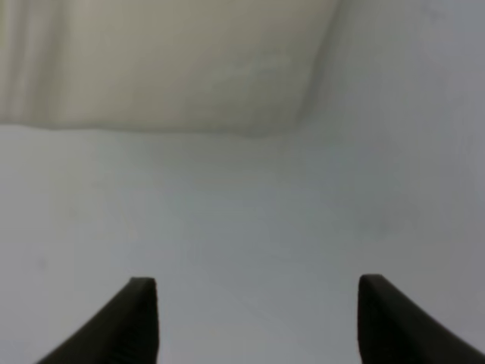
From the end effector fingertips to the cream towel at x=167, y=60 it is 11 cm.
